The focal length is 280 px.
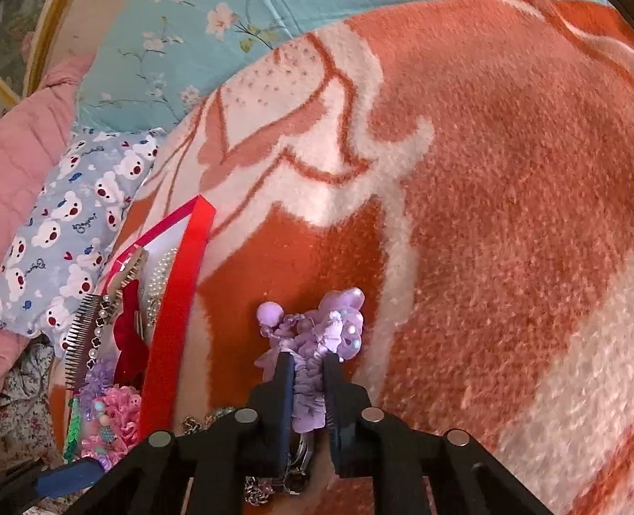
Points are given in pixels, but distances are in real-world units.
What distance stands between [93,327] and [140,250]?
118mm

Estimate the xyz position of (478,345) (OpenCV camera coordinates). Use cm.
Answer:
(6.4, 3.3, 9.5)

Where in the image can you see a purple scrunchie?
(314,340)

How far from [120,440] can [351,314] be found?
18.2cm

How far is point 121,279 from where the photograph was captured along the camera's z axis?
0.288m

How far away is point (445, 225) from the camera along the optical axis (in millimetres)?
142

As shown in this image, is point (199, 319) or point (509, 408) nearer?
point (509, 408)

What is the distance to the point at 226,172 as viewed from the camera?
1.073 feet

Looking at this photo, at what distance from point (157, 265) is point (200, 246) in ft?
0.232

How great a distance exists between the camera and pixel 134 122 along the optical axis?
0.525 meters

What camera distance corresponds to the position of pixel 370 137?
0.234 metres

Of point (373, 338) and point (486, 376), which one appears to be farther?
point (373, 338)

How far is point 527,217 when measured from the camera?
0.360 ft

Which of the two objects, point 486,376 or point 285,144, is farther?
point 285,144

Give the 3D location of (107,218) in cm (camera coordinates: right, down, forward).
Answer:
(-43.3, -9.5, 47.0)

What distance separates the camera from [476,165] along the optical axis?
0.488ft

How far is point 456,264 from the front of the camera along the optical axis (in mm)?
124
